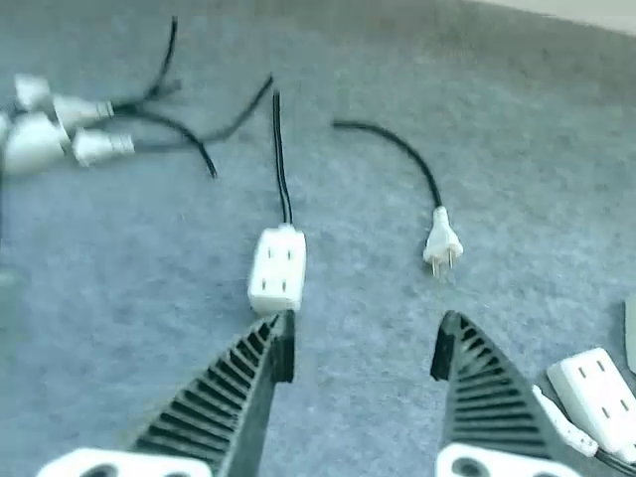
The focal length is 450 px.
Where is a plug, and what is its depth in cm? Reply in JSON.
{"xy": [442, 248], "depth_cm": 27.9}
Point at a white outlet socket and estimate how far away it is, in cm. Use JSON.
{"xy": [588, 383], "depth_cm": 23.9}
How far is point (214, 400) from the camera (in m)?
0.09
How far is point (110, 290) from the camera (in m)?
0.28
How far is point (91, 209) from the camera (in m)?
0.30
